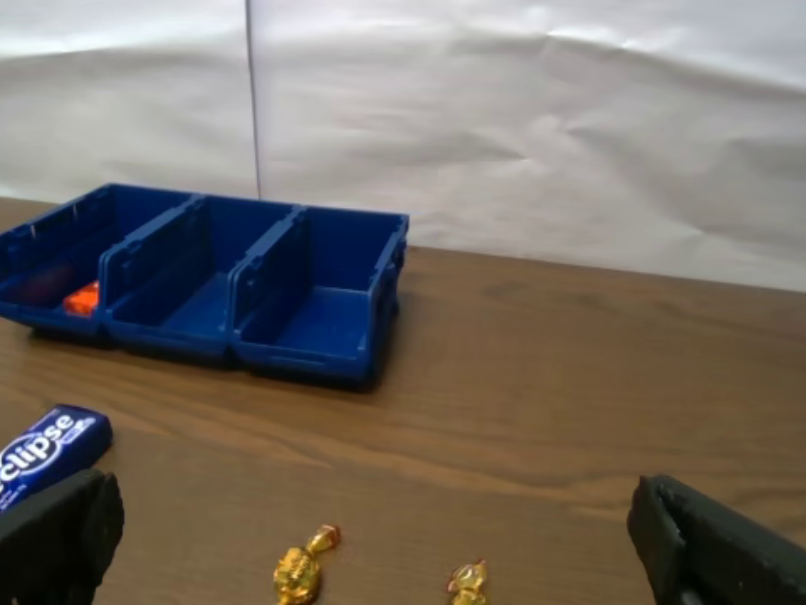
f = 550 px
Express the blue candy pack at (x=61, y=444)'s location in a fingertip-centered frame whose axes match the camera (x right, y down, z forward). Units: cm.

(-17.6, 4.5, 20.1)

